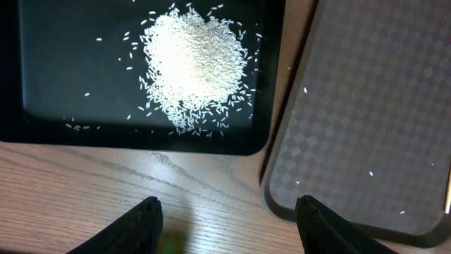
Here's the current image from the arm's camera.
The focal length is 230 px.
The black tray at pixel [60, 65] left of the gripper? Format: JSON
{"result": true}
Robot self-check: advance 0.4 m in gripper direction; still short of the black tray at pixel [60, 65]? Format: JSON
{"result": false}
